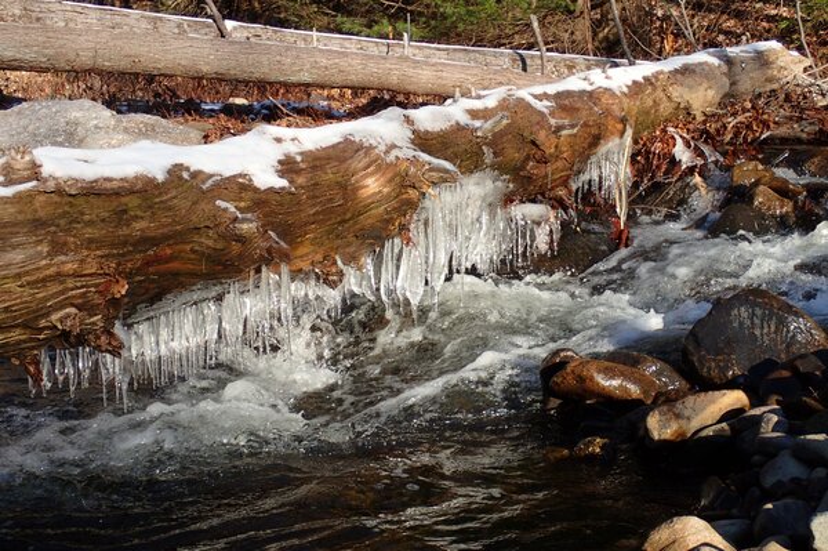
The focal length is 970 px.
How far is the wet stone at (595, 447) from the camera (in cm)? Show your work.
Opposite edges: (572, 448), (614, 447)
Actual size ≈ 23.9 cm
Size in pixels = √((614 − 572)² + (448 − 447)²) = 42 px
Depth = focal length × actual size ÷ size in pixels = 970 × 23.9 ÷ 42 = 552.0 cm
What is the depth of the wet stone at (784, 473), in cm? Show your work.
Opposite edges: (766, 490), (797, 459)
Actual size ≈ 22.0 cm
Size in pixels = √((797 − 766)² + (490 − 459)²) = 44 px
Depth = focal length × actual size ÷ size in pixels = 970 × 22.0 ÷ 44 = 485.0 cm
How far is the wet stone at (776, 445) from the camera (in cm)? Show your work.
Opposite edges: (753, 444), (793, 442)
Actual size ≈ 20.8 cm
Size in pixels = √((793 − 753)² + (444 − 442)²) = 40 px
Depth = focal length × actual size ÷ size in pixels = 970 × 20.8 ÷ 40 = 504.4 cm
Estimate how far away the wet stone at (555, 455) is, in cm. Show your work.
Opposite edges: (543, 454), (570, 454)
Actual size ≈ 15.8 cm
Size in pixels = 570 − 543 = 27 px
Depth = focal length × actual size ÷ size in pixels = 970 × 15.8 ÷ 27 = 567.6 cm
